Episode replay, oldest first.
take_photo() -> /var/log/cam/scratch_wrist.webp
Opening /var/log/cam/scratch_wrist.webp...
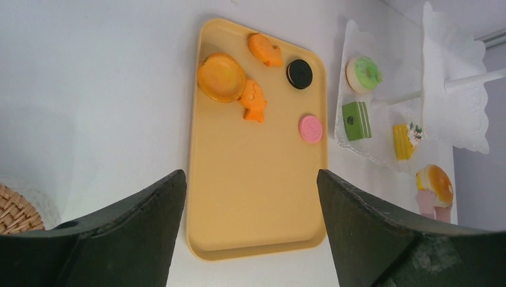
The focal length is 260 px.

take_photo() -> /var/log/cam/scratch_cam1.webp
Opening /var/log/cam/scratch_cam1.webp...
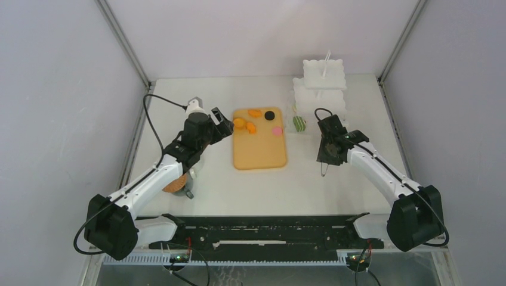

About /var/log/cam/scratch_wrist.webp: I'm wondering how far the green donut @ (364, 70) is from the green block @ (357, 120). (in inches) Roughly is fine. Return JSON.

{"answer_in": 4}

